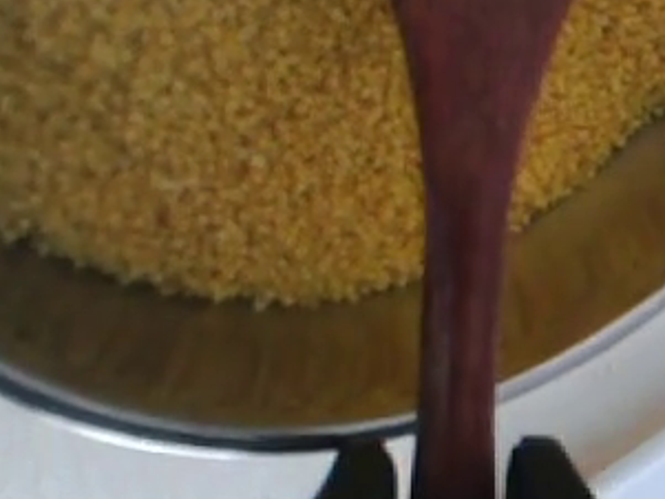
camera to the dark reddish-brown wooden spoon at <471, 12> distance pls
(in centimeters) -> About 10.0 centimeters.
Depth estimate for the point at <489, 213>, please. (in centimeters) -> About 10.1 centimeters.
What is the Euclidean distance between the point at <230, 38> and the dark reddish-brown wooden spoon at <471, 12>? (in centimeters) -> About 3.1 centimeters.
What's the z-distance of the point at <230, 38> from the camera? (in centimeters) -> About 12.0 centimeters.
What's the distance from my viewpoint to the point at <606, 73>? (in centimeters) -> About 14.4 centimeters.
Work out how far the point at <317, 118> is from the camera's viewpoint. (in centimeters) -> About 13.0 centimeters.
